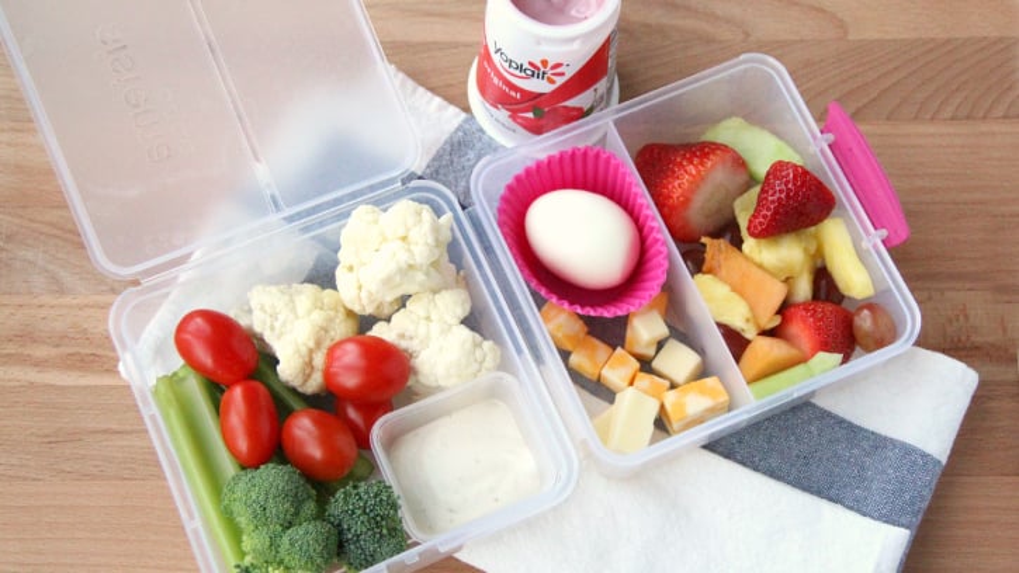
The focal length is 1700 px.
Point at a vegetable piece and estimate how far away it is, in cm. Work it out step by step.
Location: (200, 451)
Edge pixels: (176, 370), (232, 568)
Size in the image = √((232 - 176)² + (568 - 370)²) = 206 px
True size ≈ 8.3 cm
Depth = focal length × true size / size in the image = 1700 × 8.3 / 206 = 68.5 cm
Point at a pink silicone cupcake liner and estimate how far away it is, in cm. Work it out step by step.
Location: (605, 184)
Edge pixels: (533, 163), (644, 304)
Size in the image = √((644 - 533)² + (304 - 163)²) = 179 px
True size ≈ 7.7 cm
Depth = focal length × true size / size in the image = 1700 × 7.7 / 179 = 73.1 cm
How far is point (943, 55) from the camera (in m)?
0.771
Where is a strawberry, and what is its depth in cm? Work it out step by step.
Location: (693, 186)
Edge pixels: (635, 156), (731, 204)
Size in the image = √((731 - 635)² + (204 - 156)²) = 107 px
True size ≈ 4.6 cm
Depth = focal length × true size / size in the image = 1700 × 4.6 / 107 = 73.1 cm
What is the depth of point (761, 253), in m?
0.721
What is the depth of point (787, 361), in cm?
71.1
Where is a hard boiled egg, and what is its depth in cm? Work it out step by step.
Location: (583, 238)
Edge pixels: (527, 208), (635, 266)
Size in the image = √((635 - 527)² + (266 - 208)²) = 123 px
True size ≈ 5.2 cm
Depth = focal length × true size / size in the image = 1700 × 5.2 / 123 = 71.9 cm
